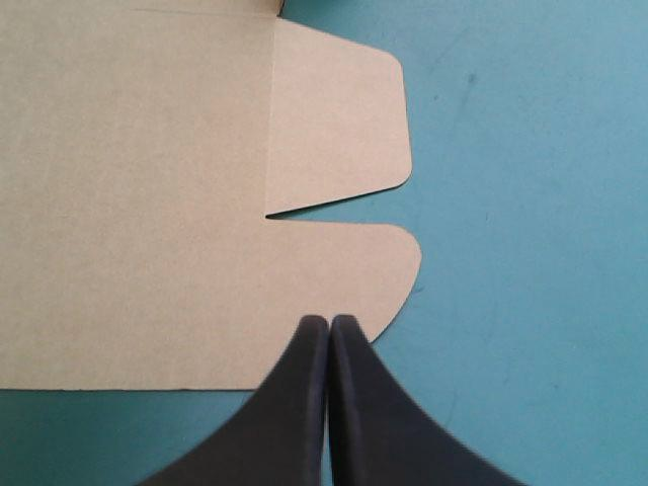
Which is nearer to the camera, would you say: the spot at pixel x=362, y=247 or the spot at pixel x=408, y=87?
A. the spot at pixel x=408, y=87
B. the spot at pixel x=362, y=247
B. the spot at pixel x=362, y=247
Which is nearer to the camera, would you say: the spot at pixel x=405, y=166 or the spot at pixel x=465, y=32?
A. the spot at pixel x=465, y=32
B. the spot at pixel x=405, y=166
B. the spot at pixel x=405, y=166
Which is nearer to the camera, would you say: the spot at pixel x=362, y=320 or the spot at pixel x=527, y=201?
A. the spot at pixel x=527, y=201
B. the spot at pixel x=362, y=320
B. the spot at pixel x=362, y=320
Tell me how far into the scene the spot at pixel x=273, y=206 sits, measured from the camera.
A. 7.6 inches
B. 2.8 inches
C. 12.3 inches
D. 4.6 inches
C. 12.3 inches
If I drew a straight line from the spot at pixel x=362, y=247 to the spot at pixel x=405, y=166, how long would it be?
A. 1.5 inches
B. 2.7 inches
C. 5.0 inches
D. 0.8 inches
B. 2.7 inches
